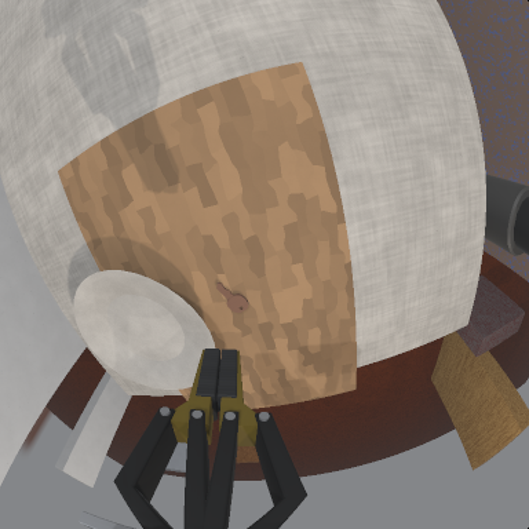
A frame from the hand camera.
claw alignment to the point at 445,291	10 inches right, then 0 inches up
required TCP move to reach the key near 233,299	0 inches right, then 0 inches up, then 3 inches forward
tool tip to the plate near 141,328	6 inches
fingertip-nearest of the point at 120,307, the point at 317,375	The point at 120,307
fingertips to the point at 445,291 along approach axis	3 inches
